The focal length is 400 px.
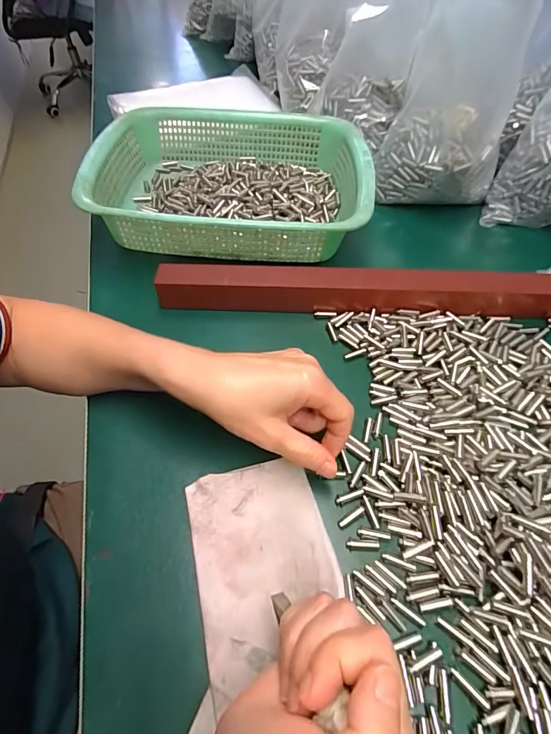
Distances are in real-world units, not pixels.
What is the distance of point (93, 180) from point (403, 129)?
0.341 meters

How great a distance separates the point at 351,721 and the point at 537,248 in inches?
18.96

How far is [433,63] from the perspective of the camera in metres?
0.427

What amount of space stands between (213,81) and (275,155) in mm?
242

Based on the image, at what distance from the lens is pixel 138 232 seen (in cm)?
37.4

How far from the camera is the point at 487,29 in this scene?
38.3cm

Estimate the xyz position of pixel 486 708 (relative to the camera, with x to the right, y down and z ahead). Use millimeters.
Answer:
(108, 173, 252)

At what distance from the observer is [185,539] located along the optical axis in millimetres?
291

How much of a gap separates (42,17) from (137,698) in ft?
8.040

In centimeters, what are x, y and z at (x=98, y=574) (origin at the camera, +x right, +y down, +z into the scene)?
(-11.5, 12.9, 27.9)

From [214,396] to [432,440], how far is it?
0.171 m

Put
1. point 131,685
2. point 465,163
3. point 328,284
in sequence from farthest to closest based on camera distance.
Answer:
point 465,163 > point 328,284 > point 131,685

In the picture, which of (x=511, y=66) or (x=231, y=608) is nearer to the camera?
(x=231, y=608)

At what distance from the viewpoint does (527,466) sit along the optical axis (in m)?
0.306

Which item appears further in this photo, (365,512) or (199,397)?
(365,512)

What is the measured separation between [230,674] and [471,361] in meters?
0.280

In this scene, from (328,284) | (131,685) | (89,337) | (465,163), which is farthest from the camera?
(465,163)

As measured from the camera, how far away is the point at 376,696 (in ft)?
0.559

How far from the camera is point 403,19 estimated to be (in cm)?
37.2

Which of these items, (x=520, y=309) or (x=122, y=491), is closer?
(x=122, y=491)

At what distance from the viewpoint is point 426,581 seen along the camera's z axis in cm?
28.2

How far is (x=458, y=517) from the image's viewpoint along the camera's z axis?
0.956ft

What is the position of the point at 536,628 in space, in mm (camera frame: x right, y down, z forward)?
(147, 143, 268)
